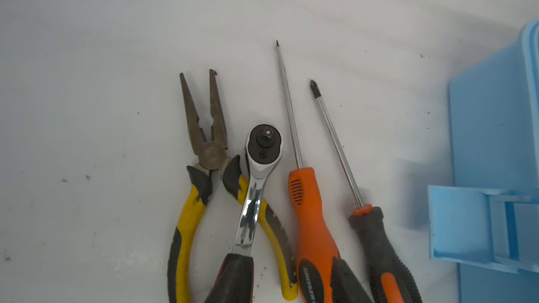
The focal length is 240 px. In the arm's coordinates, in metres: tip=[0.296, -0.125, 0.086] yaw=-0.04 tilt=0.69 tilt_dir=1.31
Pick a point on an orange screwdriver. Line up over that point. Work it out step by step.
Orange screwdriver: pixel (316, 250)
Going straight down, the gripper lands at: (267, 242)
Offset right in the picture ≈ 0.030 m
Offset up in the picture ≈ -0.004 m
Picture right, in the arm's axes = (cos(yaw), sin(yaw)) = (cos(-0.04), sin(-0.04)) = (0.999, -0.040)
Picture up, in the arm's axes = (-sin(yaw), cos(yaw)) = (0.040, 0.999)
Move = offset right × picture right + offset up × picture up = 0.030 × (0.999, -0.040) + (-0.004) × (0.040, 0.999) = (0.030, -0.005) m
New position = tip + move = (0.296, -0.125) + (0.030, -0.005) = (0.326, -0.130) m
Length of the move = √(0.030² + (-0.005)²) = 0.030 m
Already lined up (within 0.02 m)? 0.030 ≥ 0.02, so no
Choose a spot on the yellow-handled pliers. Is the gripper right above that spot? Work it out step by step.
Yellow-handled pliers: pixel (211, 149)
Going straight down, the gripper lands at: (267, 242)
Offset right in the picture ≈ -0.040 m
Offset up in the picture ≈ 0.057 m
Picture right, in the arm's axes = (cos(yaw), sin(yaw)) = (cos(-0.04), sin(-0.04)) = (0.999, -0.040)
Picture up, in the arm's axes = (-sin(yaw), cos(yaw)) = (0.040, 0.999)
Move = offset right × picture right + offset up × picture up = -0.040 × (0.999, -0.040) + 0.057 × (0.040, 0.999) = (-0.038, 0.059) m
New position = tip + move = (0.296, -0.125) + (-0.038, 0.059) = (0.258, -0.066) m
Length of the move = √((-0.038)² + 0.059²) = 0.070 m
Lined up (within 0.02 m)? 0.070 ≥ 0.02, so no
